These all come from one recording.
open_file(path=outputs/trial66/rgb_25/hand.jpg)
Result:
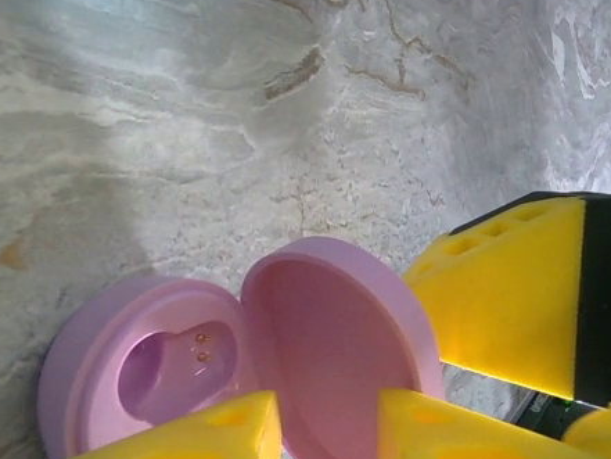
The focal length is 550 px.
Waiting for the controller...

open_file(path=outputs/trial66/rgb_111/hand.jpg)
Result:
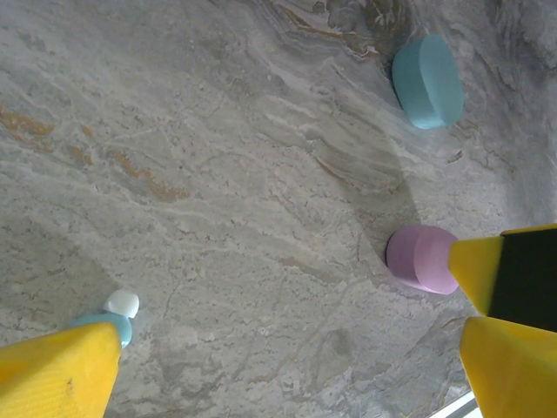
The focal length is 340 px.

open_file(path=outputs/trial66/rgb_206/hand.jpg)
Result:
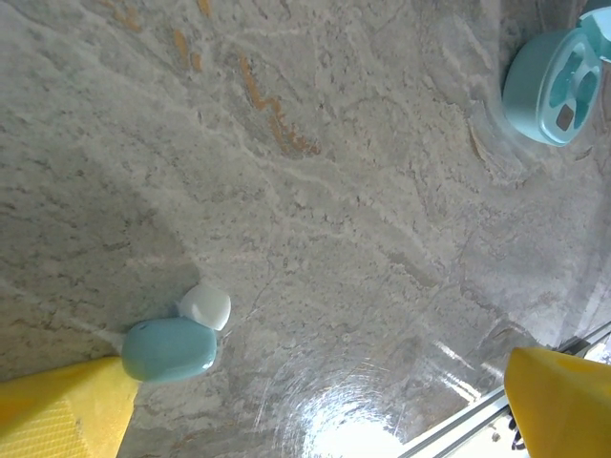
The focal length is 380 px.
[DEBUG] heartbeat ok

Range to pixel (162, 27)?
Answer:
Approximately 7.0 centimeters.
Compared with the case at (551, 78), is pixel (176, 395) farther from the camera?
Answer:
Nope.
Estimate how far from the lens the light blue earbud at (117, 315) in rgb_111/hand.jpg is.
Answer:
Approximately 12.5 centimeters.
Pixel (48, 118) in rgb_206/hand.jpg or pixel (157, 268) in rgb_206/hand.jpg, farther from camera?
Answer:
Pixel (157, 268) in rgb_206/hand.jpg.
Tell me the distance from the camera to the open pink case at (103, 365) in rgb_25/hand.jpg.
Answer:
Approximately 8.3 centimeters.
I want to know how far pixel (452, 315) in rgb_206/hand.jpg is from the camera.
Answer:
Approximately 20.2 centimeters.
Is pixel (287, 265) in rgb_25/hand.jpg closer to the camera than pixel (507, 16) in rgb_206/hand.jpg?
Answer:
Yep.
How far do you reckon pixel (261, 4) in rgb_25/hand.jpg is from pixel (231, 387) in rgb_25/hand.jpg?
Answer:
Approximately 8.3 centimeters.
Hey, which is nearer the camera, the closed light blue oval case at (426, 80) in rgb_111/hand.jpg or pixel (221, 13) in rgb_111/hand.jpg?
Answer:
Pixel (221, 13) in rgb_111/hand.jpg.
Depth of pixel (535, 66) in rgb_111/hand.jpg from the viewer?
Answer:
Approximately 36.0 centimeters.
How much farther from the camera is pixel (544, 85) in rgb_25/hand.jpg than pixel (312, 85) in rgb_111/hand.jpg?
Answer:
10.7 centimeters.
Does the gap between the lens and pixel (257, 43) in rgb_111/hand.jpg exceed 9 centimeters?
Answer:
Yep.
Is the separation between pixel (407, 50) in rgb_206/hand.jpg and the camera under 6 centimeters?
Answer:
Nope.
